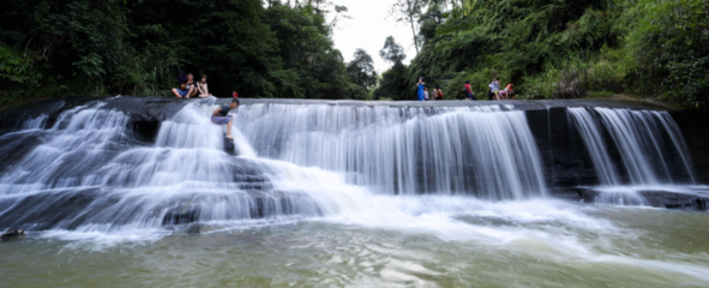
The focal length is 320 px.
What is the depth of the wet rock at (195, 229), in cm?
400.0
